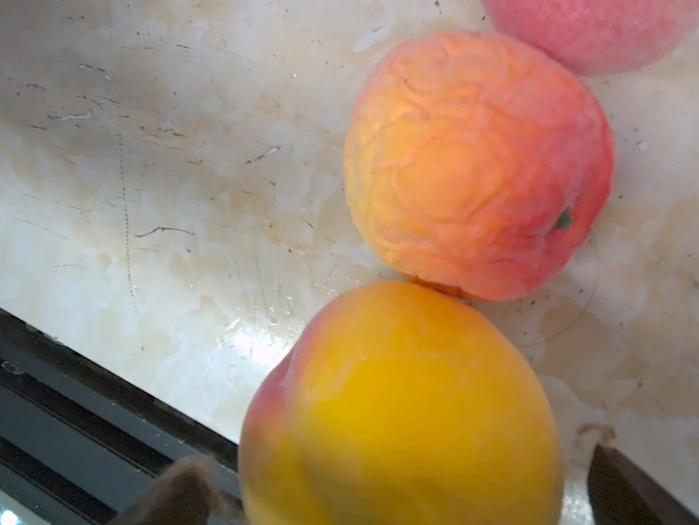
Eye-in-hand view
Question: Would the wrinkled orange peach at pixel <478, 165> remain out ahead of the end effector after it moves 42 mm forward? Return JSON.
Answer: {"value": false}

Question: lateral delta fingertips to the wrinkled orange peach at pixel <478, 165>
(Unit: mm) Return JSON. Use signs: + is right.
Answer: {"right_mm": 17}

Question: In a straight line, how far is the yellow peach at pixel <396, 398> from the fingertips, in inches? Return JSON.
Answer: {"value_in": 1}

